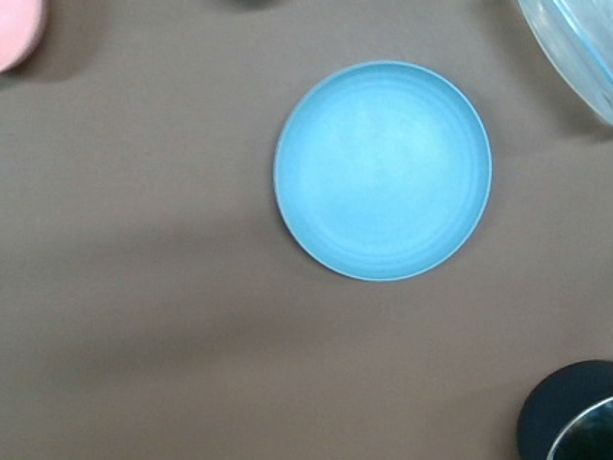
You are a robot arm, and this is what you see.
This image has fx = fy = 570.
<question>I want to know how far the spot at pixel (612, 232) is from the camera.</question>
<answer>21.7 inches</answer>
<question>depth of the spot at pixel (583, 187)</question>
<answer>21.5 inches</answer>
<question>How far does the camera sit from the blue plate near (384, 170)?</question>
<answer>21.3 inches</answer>
